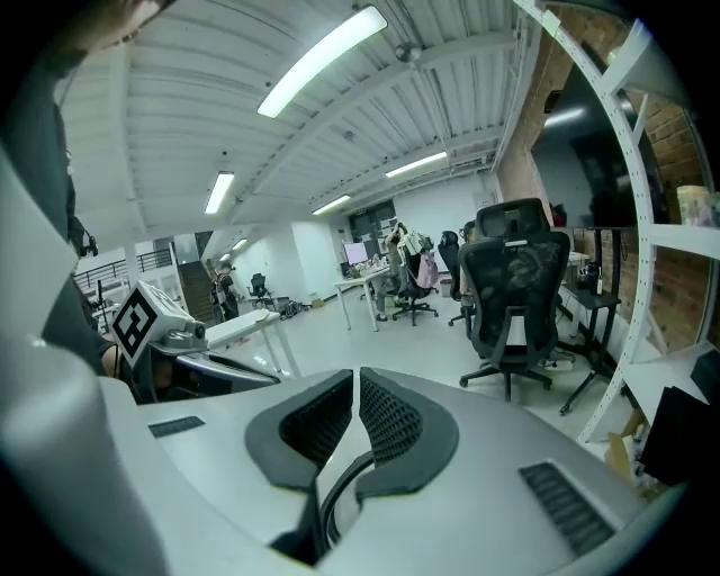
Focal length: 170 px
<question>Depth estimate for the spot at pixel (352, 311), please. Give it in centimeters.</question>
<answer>342.4</answer>
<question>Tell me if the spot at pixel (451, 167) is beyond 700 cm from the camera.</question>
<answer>No.</answer>
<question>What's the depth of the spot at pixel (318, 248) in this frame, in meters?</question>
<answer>4.757</answer>
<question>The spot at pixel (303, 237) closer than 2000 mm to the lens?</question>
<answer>No.</answer>
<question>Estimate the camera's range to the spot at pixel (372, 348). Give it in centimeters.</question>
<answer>191.5</answer>
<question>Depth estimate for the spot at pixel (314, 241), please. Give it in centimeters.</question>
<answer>464.9</answer>
